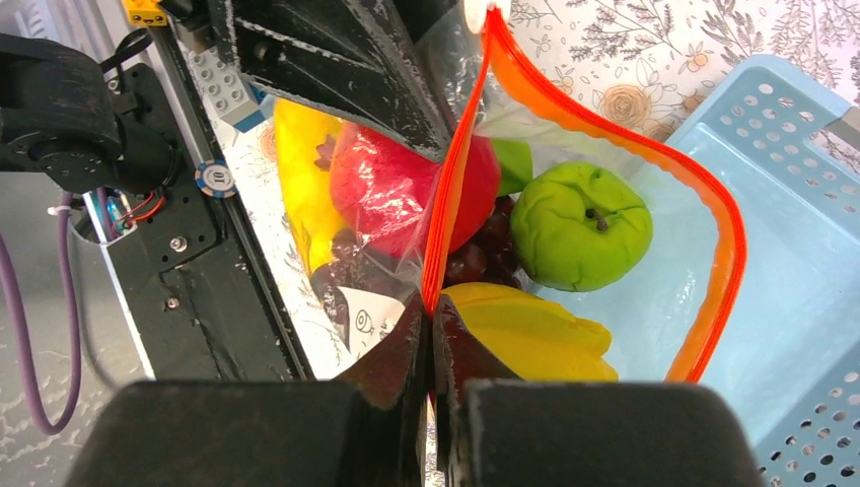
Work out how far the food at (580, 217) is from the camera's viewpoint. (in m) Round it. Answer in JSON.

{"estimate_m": 0.21}

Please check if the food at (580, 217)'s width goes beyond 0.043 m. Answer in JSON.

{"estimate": true}

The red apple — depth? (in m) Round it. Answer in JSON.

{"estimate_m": 0.18}

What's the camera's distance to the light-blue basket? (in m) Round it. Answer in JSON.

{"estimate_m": 0.33}

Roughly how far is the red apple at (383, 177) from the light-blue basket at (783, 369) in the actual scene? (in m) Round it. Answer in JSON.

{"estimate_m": 0.34}

